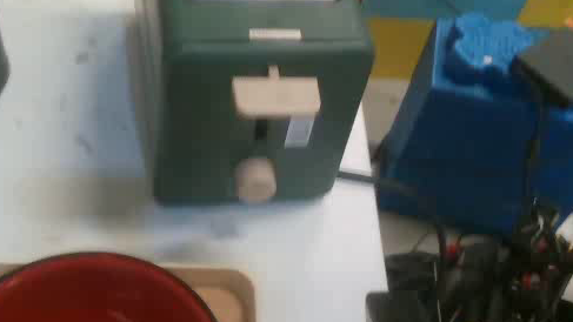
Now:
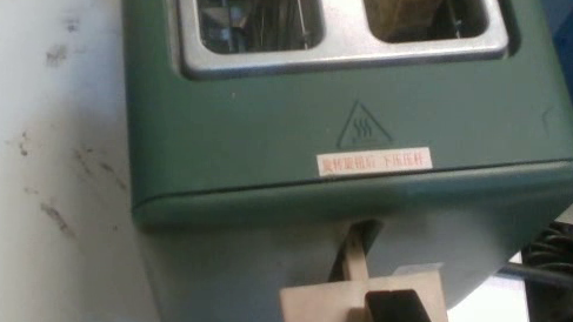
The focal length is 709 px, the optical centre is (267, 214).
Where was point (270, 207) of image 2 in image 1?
[228, 50]
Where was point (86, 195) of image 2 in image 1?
[102, 132]
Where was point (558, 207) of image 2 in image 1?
[363, 69]
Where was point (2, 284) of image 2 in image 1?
[51, 176]
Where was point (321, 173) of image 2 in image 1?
[251, 35]
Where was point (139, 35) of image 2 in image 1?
out of view
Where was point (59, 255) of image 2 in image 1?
[86, 162]
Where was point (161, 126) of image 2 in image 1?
[178, 16]
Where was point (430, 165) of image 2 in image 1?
[300, 36]
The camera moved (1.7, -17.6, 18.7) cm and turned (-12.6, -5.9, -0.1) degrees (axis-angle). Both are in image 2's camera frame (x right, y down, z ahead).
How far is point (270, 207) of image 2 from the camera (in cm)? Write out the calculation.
Match in image 1: (228, 50)
Lens distortion: small
With the camera's turn undone = (228, 50) rotated by (12.6, 5.9, 0.1) degrees = (302, -126)
Shift in y = -126 − 207 = -333 px
Pixels from centre = -126 − 214 = -340 px
Depth = (focal length × move down − pixels from centre × move ahead) ÷ shift = (709 × (-17.6) − (-340) × 18.7) ÷ (-333) = (-12478.4 − (-6358)) ÷ (-333) = -6120.4 ÷ (-333) = 18.4 cm
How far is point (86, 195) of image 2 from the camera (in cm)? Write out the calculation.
Match in image 1: (102, 132)
Lens distortion: small
With the camera's turn undone = (102, 132) rotated by (12.6, 5.9, 0.1) degrees = (172, -30)
Shift in y = -30 − 195 = -225 px
Pixels from centre = -30 − 214 = -244 px
Depth = (focal length × move down − pixels from centre × move ahead) ÷ shift = (709 × (-17.6) − (-244) × 18.7) ÷ (-225) = (-12478.4 − (-4562.8)) ÷ (-225) = -7915.6 ÷ (-225) = 35.2 cm
